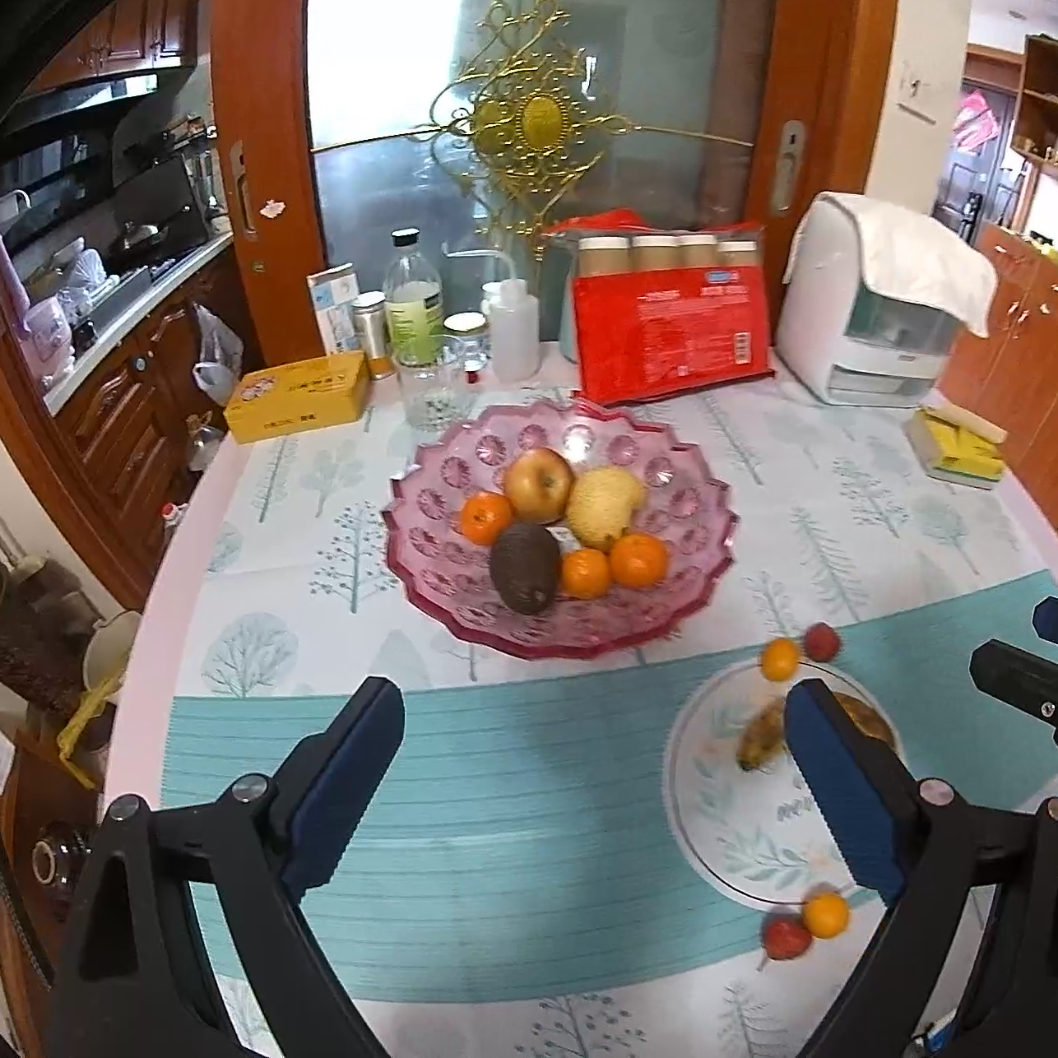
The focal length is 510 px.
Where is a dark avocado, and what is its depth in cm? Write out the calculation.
Position in the image: (524, 554)
Edge pixels: (489, 564), (559, 571)
Size in pixels = √((559 - 489)² + (571 - 564)²) = 70 px
Actual size ≈ 5.2 cm
Depth = focal length × actual size / size in pixels = 510 × 5.2 / 70 = 37.9 cm
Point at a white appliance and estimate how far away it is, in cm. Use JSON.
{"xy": [885, 287], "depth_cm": 46.4}
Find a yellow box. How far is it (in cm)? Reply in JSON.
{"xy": [309, 395], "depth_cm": 51.8}
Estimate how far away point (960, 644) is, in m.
0.399
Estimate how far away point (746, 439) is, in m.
0.574
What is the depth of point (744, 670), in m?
0.380
